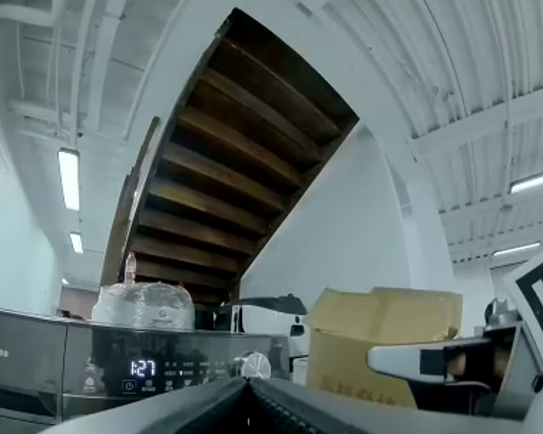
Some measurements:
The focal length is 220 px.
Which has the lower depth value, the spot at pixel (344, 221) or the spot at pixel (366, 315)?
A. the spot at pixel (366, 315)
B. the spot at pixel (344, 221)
A
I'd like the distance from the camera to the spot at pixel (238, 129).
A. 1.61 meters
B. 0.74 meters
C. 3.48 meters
A
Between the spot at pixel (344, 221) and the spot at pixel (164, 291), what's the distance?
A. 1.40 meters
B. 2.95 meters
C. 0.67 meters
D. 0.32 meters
A
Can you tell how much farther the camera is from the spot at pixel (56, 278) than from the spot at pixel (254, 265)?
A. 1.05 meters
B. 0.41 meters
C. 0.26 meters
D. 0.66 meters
D
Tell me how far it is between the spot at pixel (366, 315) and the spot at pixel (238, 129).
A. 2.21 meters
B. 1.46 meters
B
